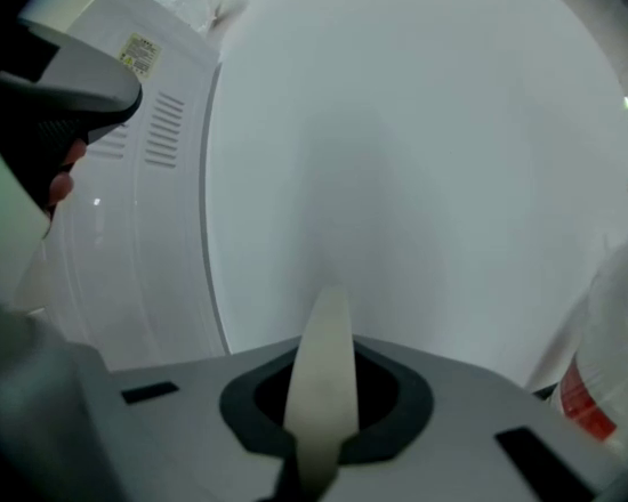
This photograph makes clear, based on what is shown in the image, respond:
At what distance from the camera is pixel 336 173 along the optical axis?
192 mm

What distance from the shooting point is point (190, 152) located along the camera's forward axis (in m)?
0.228

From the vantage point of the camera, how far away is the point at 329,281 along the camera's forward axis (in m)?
0.213

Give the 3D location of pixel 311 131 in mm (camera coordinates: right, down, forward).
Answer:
(-6, -153, 195)

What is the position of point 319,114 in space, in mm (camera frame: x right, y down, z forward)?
(4, -177, 188)

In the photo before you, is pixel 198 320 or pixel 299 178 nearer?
pixel 299 178

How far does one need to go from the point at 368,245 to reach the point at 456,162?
14.3 centimetres

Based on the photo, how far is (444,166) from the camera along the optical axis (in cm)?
15.0

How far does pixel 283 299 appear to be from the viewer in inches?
9.41

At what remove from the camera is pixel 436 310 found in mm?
174

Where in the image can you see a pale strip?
(325, 325)

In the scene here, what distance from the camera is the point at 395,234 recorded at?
18.0cm

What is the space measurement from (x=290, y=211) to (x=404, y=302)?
0.599ft

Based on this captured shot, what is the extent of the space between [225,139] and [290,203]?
6.81 inches

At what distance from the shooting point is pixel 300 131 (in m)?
0.200

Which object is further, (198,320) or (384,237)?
(198,320)

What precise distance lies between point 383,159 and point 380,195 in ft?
0.142
